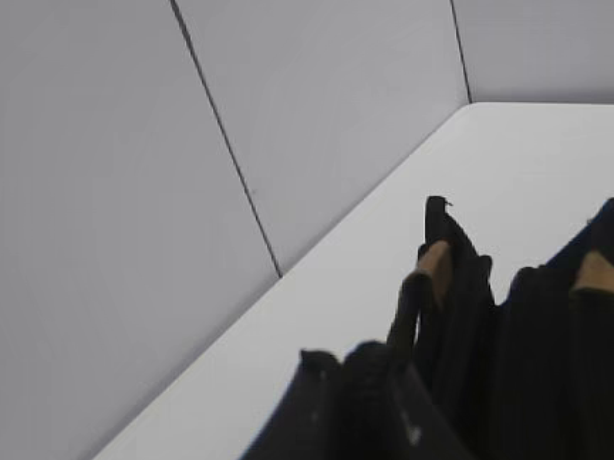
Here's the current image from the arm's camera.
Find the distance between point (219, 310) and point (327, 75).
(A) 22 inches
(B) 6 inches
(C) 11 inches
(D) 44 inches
C
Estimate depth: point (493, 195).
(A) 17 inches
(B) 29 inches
B
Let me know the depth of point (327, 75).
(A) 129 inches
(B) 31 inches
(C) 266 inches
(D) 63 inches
B
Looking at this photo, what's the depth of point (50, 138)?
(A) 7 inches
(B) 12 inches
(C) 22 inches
C
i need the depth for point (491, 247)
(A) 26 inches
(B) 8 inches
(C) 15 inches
A
